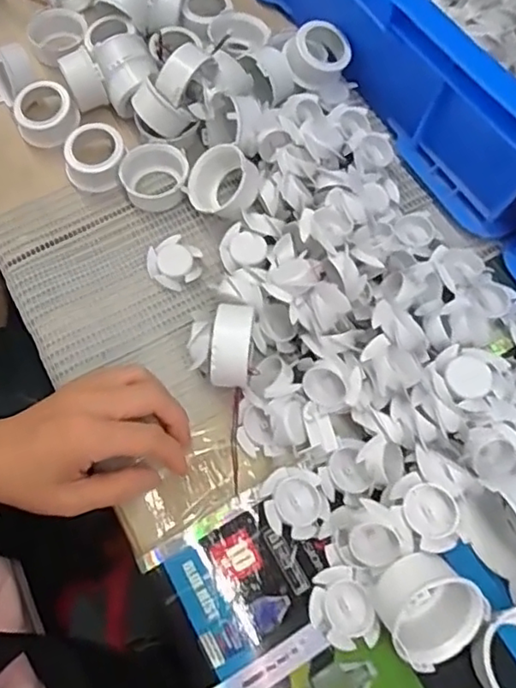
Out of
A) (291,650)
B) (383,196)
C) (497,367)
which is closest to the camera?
(291,650)

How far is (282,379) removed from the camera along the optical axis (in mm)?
390

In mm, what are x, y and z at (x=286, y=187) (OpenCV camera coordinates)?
(19, -116, 424)

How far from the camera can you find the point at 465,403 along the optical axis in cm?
39.4

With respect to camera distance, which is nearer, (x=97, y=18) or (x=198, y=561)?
(x=198, y=561)

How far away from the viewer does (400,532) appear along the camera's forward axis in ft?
1.190

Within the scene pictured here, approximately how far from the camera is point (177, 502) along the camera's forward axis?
0.384m

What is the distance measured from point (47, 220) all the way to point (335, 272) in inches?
8.81

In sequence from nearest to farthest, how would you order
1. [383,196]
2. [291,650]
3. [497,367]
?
[291,650]
[497,367]
[383,196]

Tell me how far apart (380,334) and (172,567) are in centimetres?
19.0

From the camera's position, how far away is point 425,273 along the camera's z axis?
424mm

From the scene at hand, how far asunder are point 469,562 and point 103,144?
39.0 centimetres

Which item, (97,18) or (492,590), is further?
(97,18)

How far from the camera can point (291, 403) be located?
38.8cm

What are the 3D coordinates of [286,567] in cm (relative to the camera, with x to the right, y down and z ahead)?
(1.3, 13.0, 37.8)

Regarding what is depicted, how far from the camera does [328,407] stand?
0.396m

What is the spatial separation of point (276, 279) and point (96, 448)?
15.7 cm

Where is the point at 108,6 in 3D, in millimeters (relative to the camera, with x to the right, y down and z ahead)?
(-131, -300, 467)

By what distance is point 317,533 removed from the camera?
0.384 meters

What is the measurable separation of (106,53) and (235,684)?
444 millimetres

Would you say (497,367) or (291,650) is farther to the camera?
(497,367)

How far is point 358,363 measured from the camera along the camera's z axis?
1.295 feet

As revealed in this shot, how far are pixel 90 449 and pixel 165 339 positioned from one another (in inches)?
4.19
